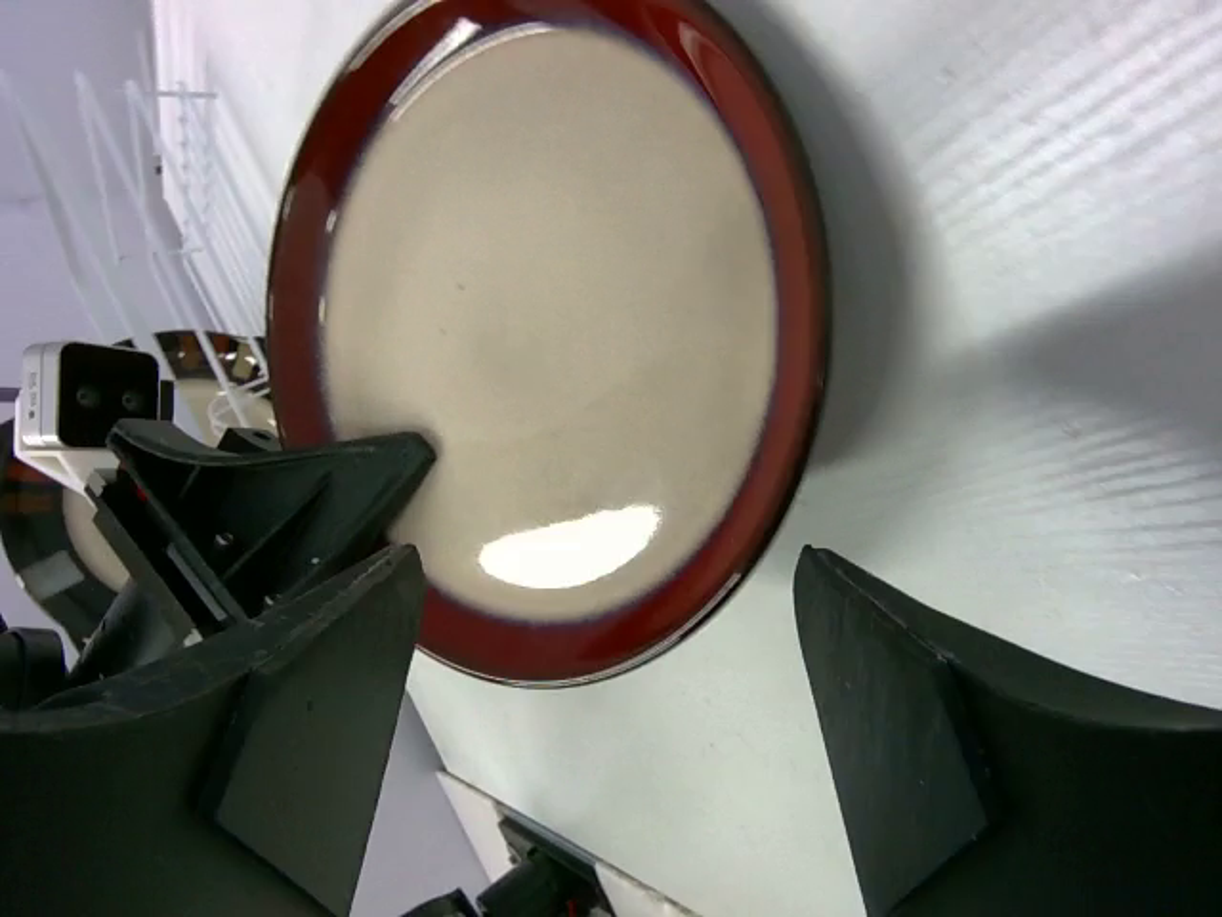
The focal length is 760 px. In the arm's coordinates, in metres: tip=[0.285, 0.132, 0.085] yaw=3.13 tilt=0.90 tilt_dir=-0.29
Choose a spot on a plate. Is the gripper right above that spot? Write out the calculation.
Plate: pixel (554, 325)
Spot straight below the gripper: (766, 467)
Offset right in the picture ~ -0.078 m
Offset up in the picture ~ 0.008 m
Picture right, in the arm's axes = (cos(yaw), sin(yaw)) = (cos(3.13), sin(3.13)) = (-1.000, 0.012)
Picture up, in the arm's axes = (-sin(yaw), cos(yaw)) = (-0.012, -1.000)
Move = offset right * picture right + offset up * picture up = -0.078 * (-1.000, 0.012) + 0.008 * (-0.012, -1.000) = (0.078, -0.009) m
New position = tip + move = (0.285, 0.132) + (0.078, -0.009) = (0.363, 0.123) m
Distance to move = sqrt(0.078**2 + (-0.009)**2) = 0.079 m
Lined up (within 0.02 m)? 0.079 >= 0.02, so no
